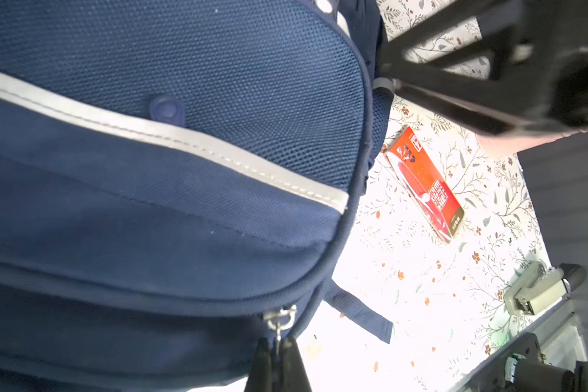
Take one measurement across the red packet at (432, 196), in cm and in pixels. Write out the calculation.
True size: about 16.8 cm
Edge pixels: (396, 139), (455, 231)
Size in pixels = sqrt((455 - 396)^2 + (231 - 139)^2) = 109 px
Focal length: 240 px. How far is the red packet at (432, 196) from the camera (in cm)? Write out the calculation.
Depth = focal length * true size / size in pixels = 240 * 16.8 / 109 = 37.0 cm
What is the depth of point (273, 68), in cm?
10.7
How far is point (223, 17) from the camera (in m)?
0.102
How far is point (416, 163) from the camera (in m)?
0.363
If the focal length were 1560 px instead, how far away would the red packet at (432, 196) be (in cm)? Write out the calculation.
Depth = focal length * true size / size in pixels = 1560 * 16.8 / 109 = 240.4 cm
